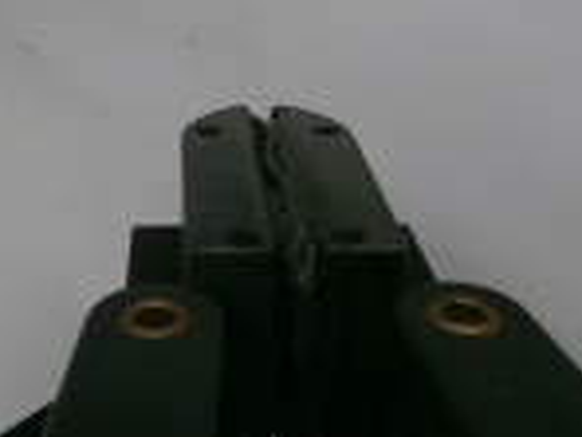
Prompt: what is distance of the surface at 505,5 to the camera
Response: 0.179 meters.

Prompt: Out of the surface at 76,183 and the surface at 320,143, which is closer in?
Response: The surface at 320,143.

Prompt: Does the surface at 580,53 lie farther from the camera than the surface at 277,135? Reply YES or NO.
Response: YES.

